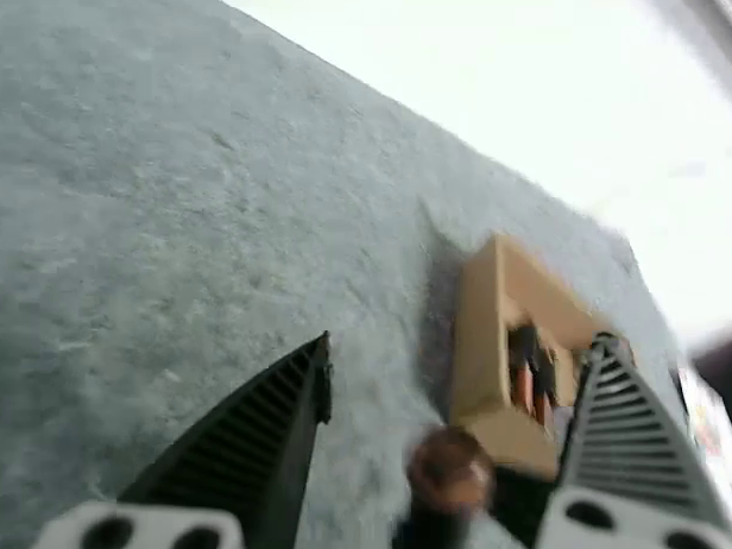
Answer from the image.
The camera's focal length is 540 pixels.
[request] Between the spot at (x=262, y=108) and the spot at (x=352, y=298), which is further from where the shot was taken?
[reply] The spot at (x=262, y=108).
[request] What is the direct line distance between the spot at (x=505, y=435) and the spot at (x=352, y=298)?
[reply] ~112 mm.
[request] Compare the spot at (x=505, y=435) with the spot at (x=591, y=132): which one is closer to the camera?
[reply] The spot at (x=505, y=435).
[request] Which of these two is further from the camera: the spot at (x=184, y=468), the spot at (x=188, y=357)?
[reply] The spot at (x=188, y=357).
[request] How far is the spot at (x=393, y=17) from me, looking through this camera?
[reply] ~462 mm.
